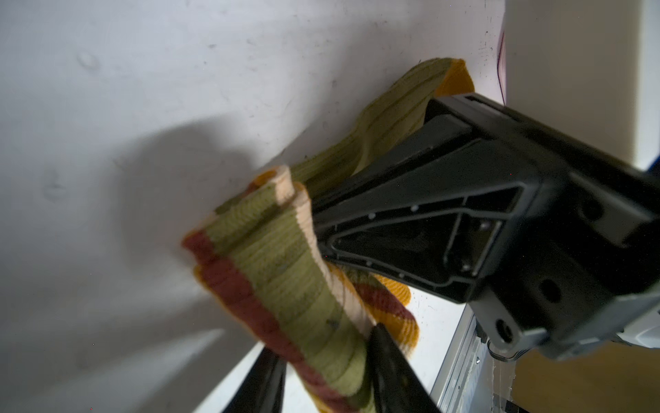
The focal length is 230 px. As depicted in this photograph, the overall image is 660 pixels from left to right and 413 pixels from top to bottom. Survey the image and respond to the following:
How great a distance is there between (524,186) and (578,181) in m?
0.018

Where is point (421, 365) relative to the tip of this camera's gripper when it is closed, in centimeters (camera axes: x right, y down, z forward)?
(9.0, 9.8, 13.0)

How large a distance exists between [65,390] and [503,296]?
0.138 metres

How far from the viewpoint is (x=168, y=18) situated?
6.5 cm

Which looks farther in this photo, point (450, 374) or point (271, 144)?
point (450, 374)

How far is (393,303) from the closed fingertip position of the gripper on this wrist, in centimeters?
3.5

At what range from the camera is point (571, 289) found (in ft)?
0.241

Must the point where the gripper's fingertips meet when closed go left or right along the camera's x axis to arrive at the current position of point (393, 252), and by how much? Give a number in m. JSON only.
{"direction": "right", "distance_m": 0.030}

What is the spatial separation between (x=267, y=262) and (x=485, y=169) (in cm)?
7.2

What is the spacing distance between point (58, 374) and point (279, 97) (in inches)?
3.88

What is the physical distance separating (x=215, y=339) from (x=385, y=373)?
0.062m

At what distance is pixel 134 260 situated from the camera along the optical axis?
6.7cm

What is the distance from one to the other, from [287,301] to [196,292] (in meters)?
0.037

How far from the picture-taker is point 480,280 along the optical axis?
0.307 ft

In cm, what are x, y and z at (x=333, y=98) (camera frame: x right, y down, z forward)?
(0.2, -4.6, 11.2)

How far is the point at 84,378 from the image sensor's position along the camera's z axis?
62mm

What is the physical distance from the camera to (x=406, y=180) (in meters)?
0.084

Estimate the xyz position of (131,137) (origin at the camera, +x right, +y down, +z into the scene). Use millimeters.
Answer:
(-53, -16, 62)

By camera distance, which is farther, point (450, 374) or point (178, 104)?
point (450, 374)

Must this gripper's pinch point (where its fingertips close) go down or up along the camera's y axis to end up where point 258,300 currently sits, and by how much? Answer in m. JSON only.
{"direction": "up", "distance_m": 0.026}

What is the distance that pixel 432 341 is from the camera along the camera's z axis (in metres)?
0.242

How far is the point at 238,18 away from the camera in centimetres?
7.8

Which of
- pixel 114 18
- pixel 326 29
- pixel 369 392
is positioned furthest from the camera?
pixel 326 29

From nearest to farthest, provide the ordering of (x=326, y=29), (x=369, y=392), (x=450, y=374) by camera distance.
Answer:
1. (x=369, y=392)
2. (x=326, y=29)
3. (x=450, y=374)

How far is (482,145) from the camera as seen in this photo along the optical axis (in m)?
0.080

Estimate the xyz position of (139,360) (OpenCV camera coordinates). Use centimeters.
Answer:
(-5.8, 4.5, 7.1)

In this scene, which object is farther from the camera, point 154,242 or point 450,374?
point 450,374
